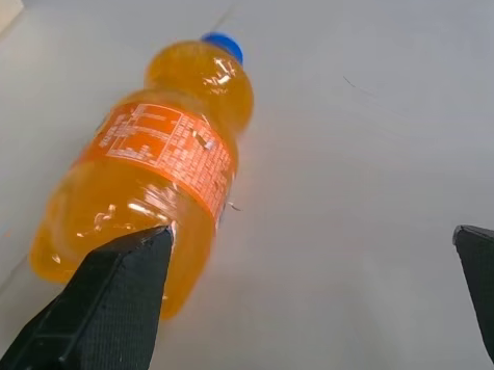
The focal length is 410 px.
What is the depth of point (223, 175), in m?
0.161
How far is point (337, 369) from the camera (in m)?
0.134
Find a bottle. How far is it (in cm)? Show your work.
Position in the image: (157, 165)
Endpoints: (92, 142), (229, 188)
Size in pixels = √((229 − 92)² + (188 − 142)²) = 145 px
Actual size ≈ 5.3 cm
Depth = focal length × actual size ÷ size in pixels = 410 × 5.3 ÷ 145 = 15.0 cm
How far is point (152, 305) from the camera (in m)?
0.089
